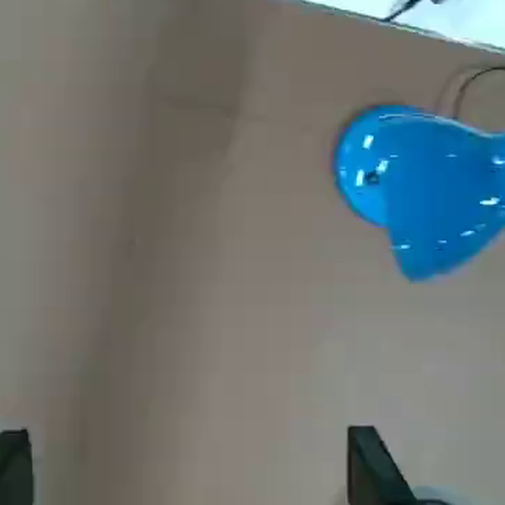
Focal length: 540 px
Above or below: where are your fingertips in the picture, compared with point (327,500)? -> above
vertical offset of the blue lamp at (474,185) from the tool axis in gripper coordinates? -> up 6.9 centimetres
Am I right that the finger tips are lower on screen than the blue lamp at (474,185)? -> yep
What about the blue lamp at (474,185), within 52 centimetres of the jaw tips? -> yep
